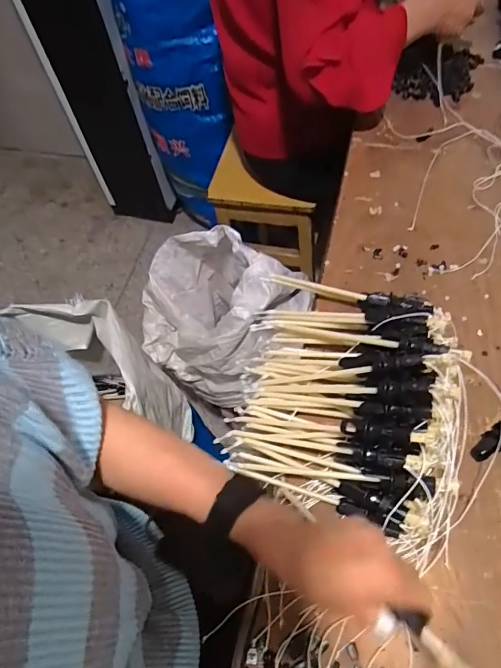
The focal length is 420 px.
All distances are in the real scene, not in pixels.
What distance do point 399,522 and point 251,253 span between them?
1.633ft

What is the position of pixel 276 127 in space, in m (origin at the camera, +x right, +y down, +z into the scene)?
(0.055, -0.352, 0.867)

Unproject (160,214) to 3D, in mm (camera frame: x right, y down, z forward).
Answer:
(-306, -382, 1649)

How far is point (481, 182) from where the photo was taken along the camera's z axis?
647 mm

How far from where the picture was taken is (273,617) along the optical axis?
334mm

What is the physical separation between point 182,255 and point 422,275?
520 millimetres

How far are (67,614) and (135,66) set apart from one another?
126.1cm

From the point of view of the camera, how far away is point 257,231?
1.056 m

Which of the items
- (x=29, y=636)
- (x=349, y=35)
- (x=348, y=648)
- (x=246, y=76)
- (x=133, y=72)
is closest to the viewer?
(x=29, y=636)

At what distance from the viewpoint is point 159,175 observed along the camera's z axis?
151.2cm

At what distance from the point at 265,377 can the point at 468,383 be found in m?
0.235

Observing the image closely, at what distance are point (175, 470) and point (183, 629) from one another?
149mm

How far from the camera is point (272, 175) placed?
3.098 feet

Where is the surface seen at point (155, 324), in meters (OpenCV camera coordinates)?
(-0.202, -0.001, 0.970)

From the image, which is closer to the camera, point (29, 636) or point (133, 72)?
point (29, 636)

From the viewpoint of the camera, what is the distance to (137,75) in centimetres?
121.7

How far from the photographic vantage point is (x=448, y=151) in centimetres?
70.1

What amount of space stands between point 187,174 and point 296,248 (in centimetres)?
50.3

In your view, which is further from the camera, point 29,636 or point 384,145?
point 384,145

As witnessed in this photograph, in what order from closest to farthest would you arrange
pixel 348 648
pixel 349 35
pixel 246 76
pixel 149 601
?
pixel 149 601 < pixel 348 648 < pixel 349 35 < pixel 246 76

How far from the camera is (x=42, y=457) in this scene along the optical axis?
0.784 feet

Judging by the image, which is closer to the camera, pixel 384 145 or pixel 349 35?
pixel 349 35

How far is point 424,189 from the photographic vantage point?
2.125 ft
